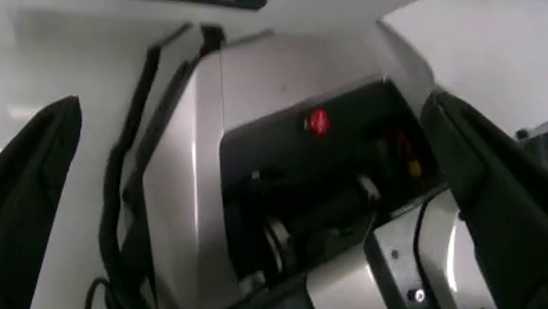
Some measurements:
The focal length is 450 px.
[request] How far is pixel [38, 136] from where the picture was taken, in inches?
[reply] 3.7
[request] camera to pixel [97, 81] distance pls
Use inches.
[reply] 25.5
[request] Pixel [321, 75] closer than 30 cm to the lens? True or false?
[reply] false
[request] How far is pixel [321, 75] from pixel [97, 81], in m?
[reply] 0.329
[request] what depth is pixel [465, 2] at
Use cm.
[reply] 92.9
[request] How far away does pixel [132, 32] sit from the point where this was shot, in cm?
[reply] 66.8
